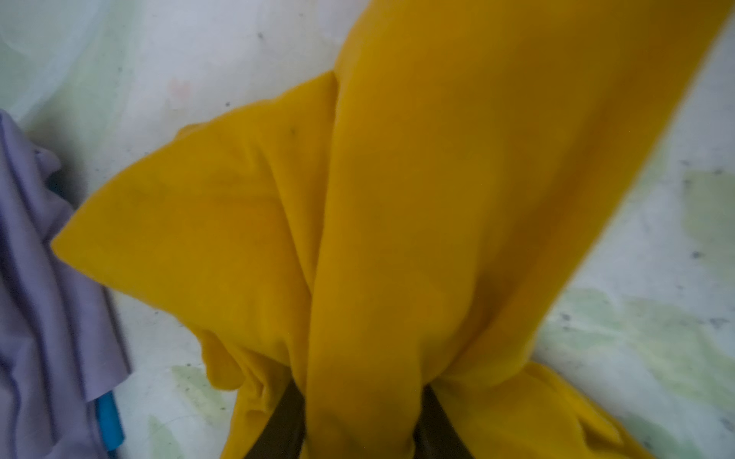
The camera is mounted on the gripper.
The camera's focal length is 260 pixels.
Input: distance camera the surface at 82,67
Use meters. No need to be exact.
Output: 0.16 m.
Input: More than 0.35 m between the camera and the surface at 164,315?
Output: No.
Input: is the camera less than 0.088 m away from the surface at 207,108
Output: No.
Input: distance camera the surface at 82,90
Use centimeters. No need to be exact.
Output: 17 cm.
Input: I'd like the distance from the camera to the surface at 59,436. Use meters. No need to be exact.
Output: 0.14 m.
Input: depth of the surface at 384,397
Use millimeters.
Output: 69 mm.
